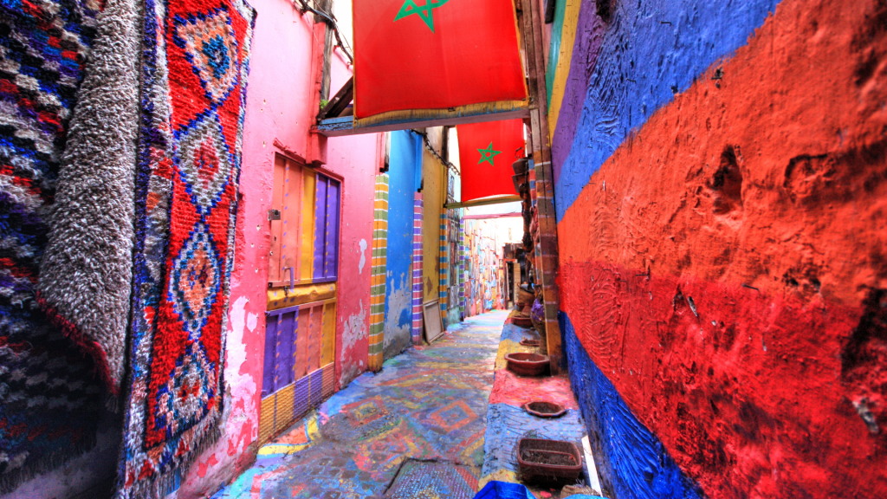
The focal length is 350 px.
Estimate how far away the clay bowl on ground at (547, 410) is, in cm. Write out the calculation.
Endpoints: (524, 407), (565, 410)
Actual size ≈ 23.9 cm
Size in the image = √((565 − 524)² + (410 − 407)²) = 41 px
Depth = focal length × actual size ÷ size in the image = 350 × 23.9 ÷ 41 = 204.0 cm
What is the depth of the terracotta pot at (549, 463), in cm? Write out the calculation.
Endpoints: (517, 460), (582, 460)
Actual size ≈ 27.2 cm
Size in the image = 582 − 517 = 65 px
Depth = focal length × actual size ÷ size in the image = 350 × 27.2 ÷ 65 = 146.5 cm
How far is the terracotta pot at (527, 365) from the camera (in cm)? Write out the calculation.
Endpoints: (504, 358), (549, 360)
Actual size ≈ 35.2 cm
Size in the image = √((549 − 504)² + (360 − 358)²) = 45 px
Depth = focal length × actual size ÷ size in the image = 350 × 35.2 ÷ 45 = 273.8 cm
